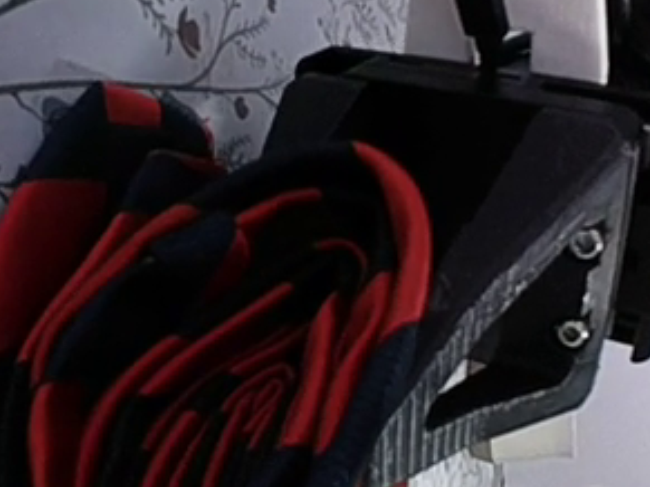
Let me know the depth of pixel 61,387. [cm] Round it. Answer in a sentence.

Its depth is about 9 centimeters.

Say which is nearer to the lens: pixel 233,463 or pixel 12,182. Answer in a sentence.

Pixel 233,463 is nearer.

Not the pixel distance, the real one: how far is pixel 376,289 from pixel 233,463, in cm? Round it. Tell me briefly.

roughly 3 centimeters

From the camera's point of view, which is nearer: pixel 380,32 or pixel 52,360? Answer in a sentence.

Pixel 52,360 is closer.

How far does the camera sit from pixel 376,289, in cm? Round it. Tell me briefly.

Around 10 centimeters.

